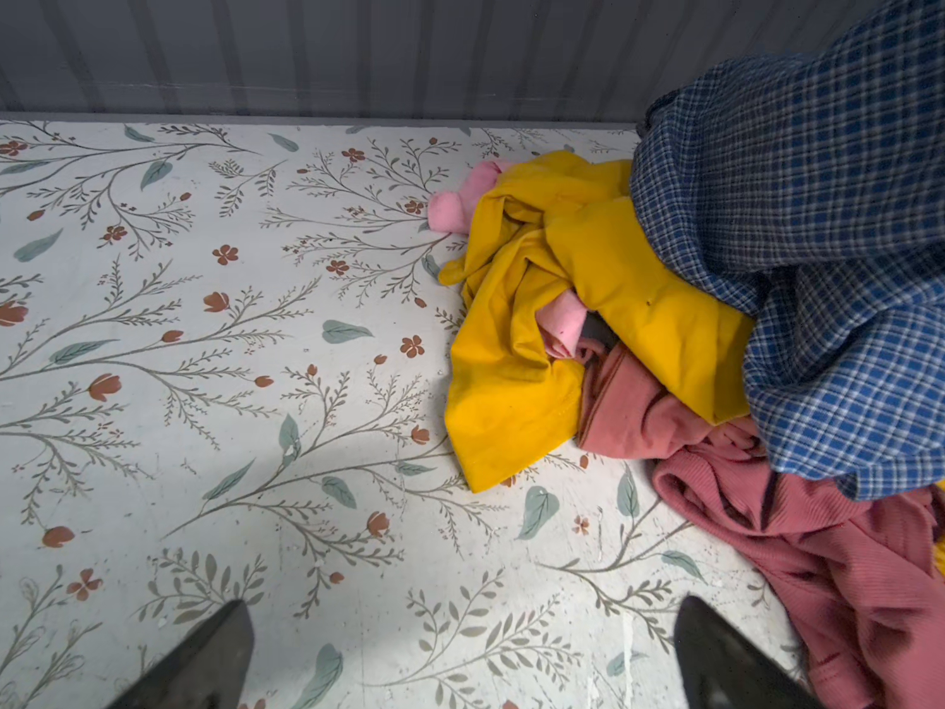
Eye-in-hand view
To put the dusty-pink garment at (918, 675) dead centre, is aiming the camera a bit more to the right the correct fix?
Yes
If this image were projected onto a see-through screen, is the dusty-pink garment at (918, 675) on the right or left for viewers on the projector's side?
Right
